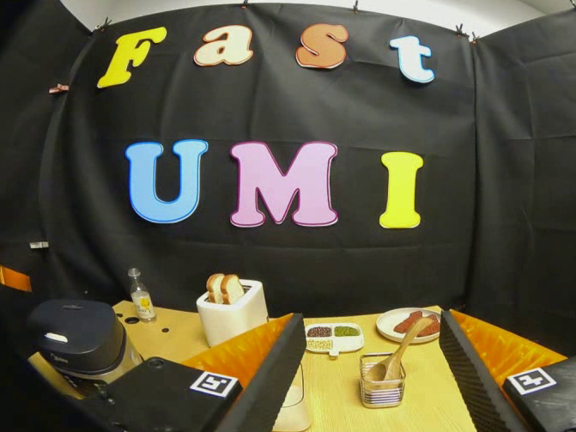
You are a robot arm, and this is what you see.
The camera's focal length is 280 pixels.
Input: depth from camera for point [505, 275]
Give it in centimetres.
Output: Approx. 83.0 centimetres.
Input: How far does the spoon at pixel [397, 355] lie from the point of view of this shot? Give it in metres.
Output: Approx. 0.411 metres.
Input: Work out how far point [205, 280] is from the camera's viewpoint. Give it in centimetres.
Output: Approx. 91.3 centimetres.
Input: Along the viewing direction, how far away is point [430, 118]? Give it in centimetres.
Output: Approx. 96.9 centimetres.
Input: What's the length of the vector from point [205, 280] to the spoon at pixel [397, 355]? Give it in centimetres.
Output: Approx. 69.2 centimetres.
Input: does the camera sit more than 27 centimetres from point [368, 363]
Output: Yes.
